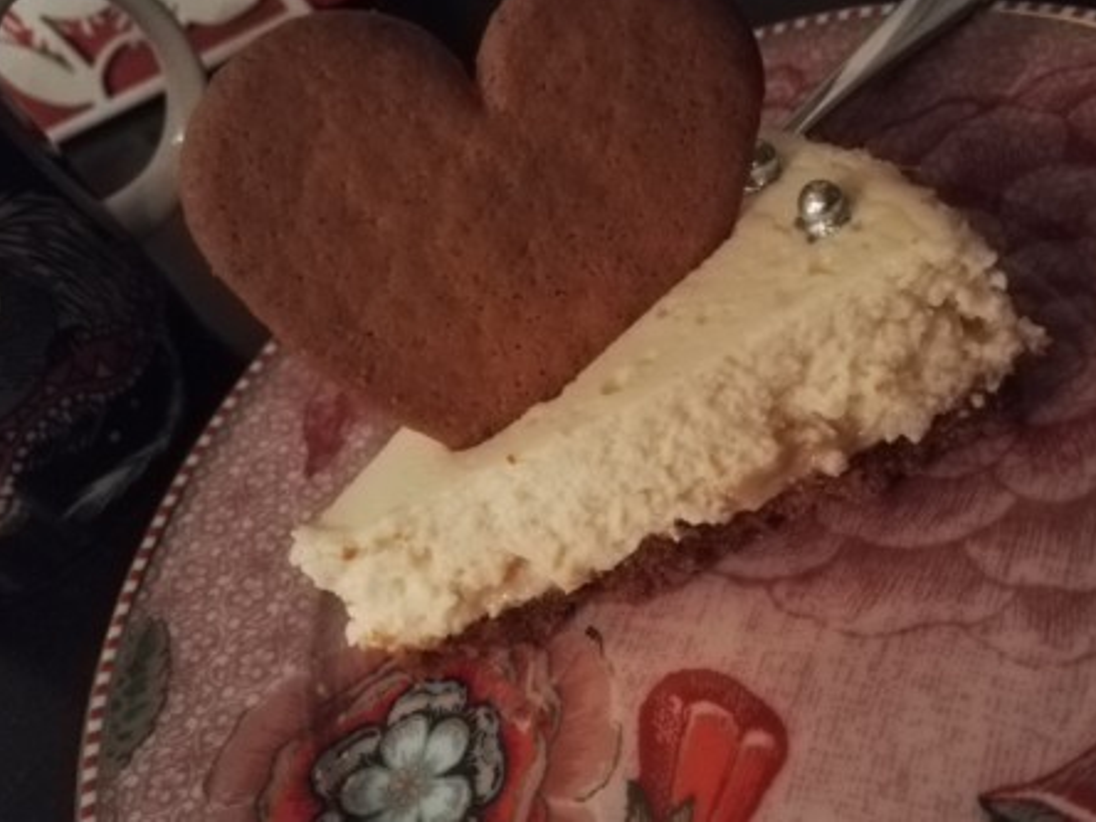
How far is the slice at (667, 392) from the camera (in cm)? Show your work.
Edge pixels: (361, 647), (941, 198)
Real span ≈ 11.3 cm
Span in the image = sqrt((941 - 361)^2 + (647 - 198)^2) = 733 px
Focal length ≈ 1090 px
Depth = focal length * real span / span in the image = 1090 * 11.3 / 733 = 16.8 cm
